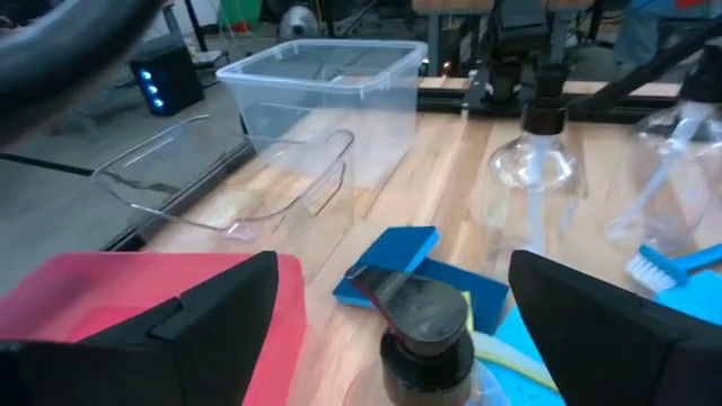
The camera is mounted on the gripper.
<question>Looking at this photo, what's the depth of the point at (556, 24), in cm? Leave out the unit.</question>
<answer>164.5</answer>
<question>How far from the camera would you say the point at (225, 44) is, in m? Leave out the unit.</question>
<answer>4.832</answer>
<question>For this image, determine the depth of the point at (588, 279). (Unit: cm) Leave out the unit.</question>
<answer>8.4</answer>
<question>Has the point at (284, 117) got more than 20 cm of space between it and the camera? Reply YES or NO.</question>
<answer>YES</answer>
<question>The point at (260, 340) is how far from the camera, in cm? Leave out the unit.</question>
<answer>9.3</answer>
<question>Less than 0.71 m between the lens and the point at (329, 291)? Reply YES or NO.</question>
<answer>YES</answer>
